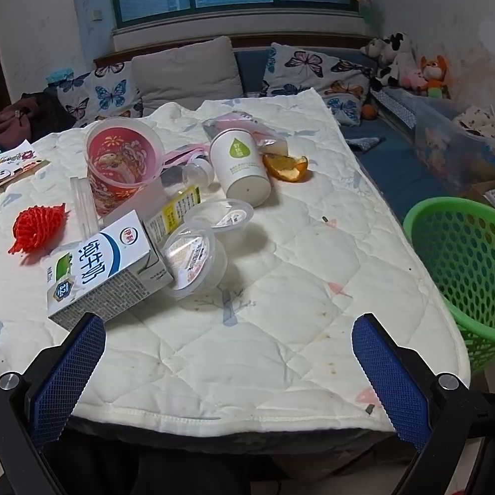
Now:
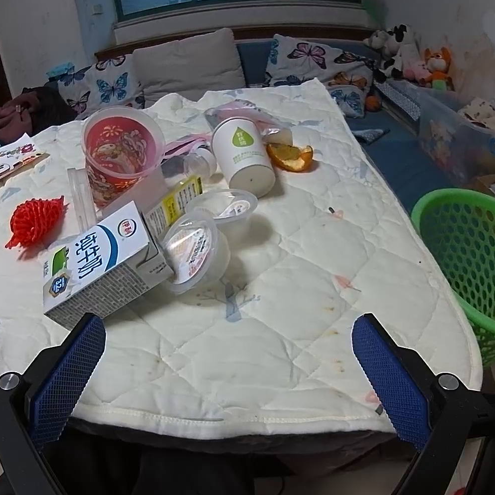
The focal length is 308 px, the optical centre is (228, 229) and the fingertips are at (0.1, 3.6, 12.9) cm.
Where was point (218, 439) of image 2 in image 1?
[216, 437]
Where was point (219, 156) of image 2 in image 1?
[217, 167]
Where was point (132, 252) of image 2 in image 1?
[134, 259]
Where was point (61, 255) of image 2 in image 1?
[65, 261]
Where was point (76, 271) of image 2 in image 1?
[80, 277]
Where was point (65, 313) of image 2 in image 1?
[68, 317]
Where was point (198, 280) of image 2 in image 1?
[196, 286]
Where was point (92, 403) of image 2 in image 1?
[94, 403]
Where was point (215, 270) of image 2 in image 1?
[213, 277]
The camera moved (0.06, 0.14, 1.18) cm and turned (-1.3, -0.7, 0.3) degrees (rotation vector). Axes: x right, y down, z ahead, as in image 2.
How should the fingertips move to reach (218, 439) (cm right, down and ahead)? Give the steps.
Same point in image 1: (216, 437)
Lens distortion: noticeable, but triangulation still works here
Corrected for the turn = (216, 437) rotated by (1.3, 0.7, -0.3) degrees = (221, 427)
Parallax in y = 427 - 439 = -12 px
Pixels from centre = 427 - 229 = 198 px
Depth = (focal length * move down - pixels from centre * move ahead) / parallax = (308 * 0.14 - 198 * 1.18) / (-12) = (43.12 - 233.64) / (-12) = -190.52 / (-12) = 15.9 cm
Right of the camera: about -0.6 cm
Down from the camera: about 13.0 cm
From the fingertips = (right, down, depth) - fingertips = (-0.6, 13.0, 15.9) - (0.1, 3.6, 12.9) = (-0.7, 9.4, 3.0) cm
If I closed now, would that point be between the fingertips? no
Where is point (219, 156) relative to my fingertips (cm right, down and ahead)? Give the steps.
Same point in image 1: (217, 167)
Lens distortion: small
Corrected for the turn = (217, 167) rotated by (1.3, 0.7, -0.3) degrees = (220, 160)
Parallax in y = 160 - 156 = 4 px, too small to triangulate
Estimated depth: about 35.2 cm
Right of the camera: about -1.0 cm
Down from the camera: about -8.5 cm
From the fingertips = (right, down, depth) - fingertips = (-1.0, -8.5, 35.2) - (0.1, 3.6, 12.9) = (-1.1, -12.1, 22.3) cm
If I closed now, would that point be between the fingertips? no
